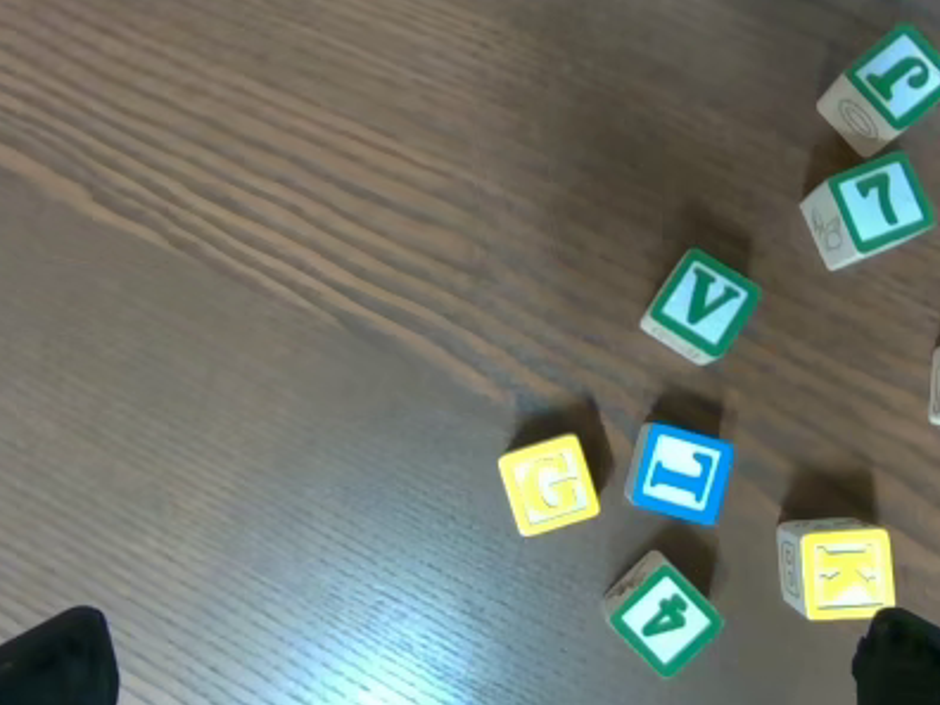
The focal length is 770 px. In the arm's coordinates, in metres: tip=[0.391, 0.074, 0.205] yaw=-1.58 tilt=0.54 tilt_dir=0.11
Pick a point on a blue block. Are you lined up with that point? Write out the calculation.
Blue block: pixel (680, 468)
Going straight down, the gripper lands at: (509, 516)
Gap right in the image ≈ 0.060 m
Gap up in the image ≈ 0.019 m
Image right, in the arm's axes = (cos(yaw), sin(yaw)) = (cos(-1.58), sin(-1.58)) = (-0.009, -1.000)
Image up, in the arm's axes = (-sin(yaw), cos(yaw)) = (1.000, -0.009)
Move = gap right · image right + gap up · image up = 0.060 · (-0.009, -1.000) + 0.019 · (1.000, -0.009) = (0.018, -0.060) m
Goal = tip + move = (0.391, 0.074) + (0.018, -0.060) = (0.409, 0.014) m
Distance to move = √(0.018² + (-0.060)²) = 0.063 m
Lined up (within 0.02 m)? 0.063 ≥ 0.02, so no
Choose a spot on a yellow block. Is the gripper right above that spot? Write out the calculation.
Yellow block: pixel (544, 468)
Going straight down, the gripper lands at: (509, 516)
Gap right in the image ≈ 0.013 m
Gap up in the image ≈ 0.018 m
Image right, in the arm's axes = (cos(yaw), sin(yaw)) = (cos(-1.58), sin(-1.58)) = (-0.009, -1.000)
Image up, in the arm's axes = (-sin(yaw), cos(yaw)) = (1.000, -0.009)
Move = gap right · image right + gap up · image up = 0.013 · (-0.009, -1.000) + 0.018 · (1.000, -0.009) = (0.018, -0.013) m
Goal = tip + move = (0.391, 0.074) + (0.018, -0.013) = (0.409, 0.061) m
Distance to move = √(0.018² + (-0.013)²) = 0.022 m
Lined up (within 0.02 m)? 0.022 ≥ 0.02, so no
